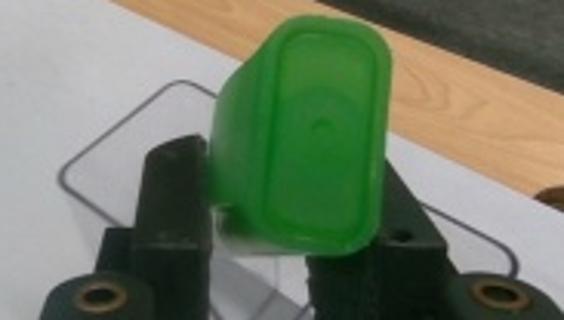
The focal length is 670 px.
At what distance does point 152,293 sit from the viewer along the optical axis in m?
0.07

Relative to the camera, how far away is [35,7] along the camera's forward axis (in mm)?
445

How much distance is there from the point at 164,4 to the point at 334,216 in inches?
16.89

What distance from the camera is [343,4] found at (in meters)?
1.51

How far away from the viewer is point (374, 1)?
1.52 m

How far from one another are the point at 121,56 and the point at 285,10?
12.5 centimetres

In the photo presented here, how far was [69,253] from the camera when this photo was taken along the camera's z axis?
308mm

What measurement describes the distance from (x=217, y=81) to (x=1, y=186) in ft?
0.44

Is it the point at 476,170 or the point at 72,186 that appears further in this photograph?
the point at 476,170

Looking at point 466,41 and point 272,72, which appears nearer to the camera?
point 272,72

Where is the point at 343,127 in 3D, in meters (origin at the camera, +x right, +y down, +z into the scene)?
(0.007, -0.004, 0.079)

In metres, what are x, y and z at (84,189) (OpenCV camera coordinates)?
(-0.065, 0.010, 0.213)

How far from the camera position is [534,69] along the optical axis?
1355 mm

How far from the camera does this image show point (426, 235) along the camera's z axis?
0.266ft

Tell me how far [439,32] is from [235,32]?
106.1 cm

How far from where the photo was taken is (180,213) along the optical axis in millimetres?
84

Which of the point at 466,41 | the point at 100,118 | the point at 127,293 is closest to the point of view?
the point at 127,293

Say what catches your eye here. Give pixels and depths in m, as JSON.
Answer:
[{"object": "green container", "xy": [303, 136], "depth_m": 0.078}]
